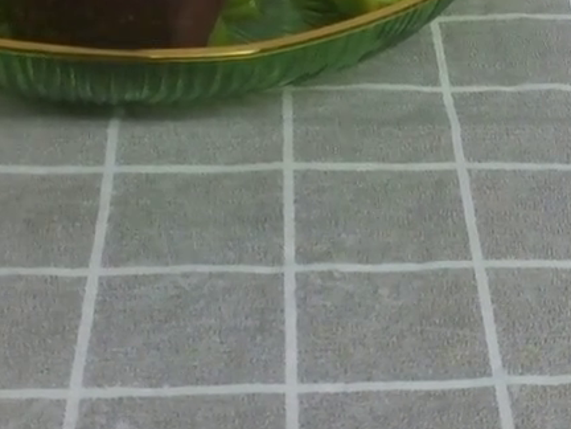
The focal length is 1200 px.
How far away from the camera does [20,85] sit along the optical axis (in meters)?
0.33

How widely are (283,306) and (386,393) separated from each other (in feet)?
0.12

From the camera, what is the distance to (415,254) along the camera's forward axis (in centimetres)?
30.4

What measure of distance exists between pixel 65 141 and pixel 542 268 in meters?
0.14

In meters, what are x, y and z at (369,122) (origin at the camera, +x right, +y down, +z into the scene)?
(0.024, -0.027, 0.346)

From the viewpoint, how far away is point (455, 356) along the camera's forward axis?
10.95 inches

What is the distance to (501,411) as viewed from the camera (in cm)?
26.6

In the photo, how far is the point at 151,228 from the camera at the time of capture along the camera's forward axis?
313 millimetres

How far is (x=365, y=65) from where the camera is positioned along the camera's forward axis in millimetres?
367

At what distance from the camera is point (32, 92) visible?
329 mm

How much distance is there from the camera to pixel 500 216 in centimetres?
31.5

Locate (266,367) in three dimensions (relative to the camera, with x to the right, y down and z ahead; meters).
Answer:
(-0.004, 0.035, 0.277)

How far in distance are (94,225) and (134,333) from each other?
4.0 cm

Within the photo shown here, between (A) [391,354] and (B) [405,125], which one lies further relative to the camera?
(B) [405,125]

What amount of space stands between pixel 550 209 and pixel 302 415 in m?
0.10

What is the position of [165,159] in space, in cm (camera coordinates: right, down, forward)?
(-3.3, -1.5, 33.4)

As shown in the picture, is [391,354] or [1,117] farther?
[1,117]

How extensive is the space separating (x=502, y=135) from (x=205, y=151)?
0.09m

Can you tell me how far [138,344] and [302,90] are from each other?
10.7 centimetres

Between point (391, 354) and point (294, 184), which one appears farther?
point (294, 184)

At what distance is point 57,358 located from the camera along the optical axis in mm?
280
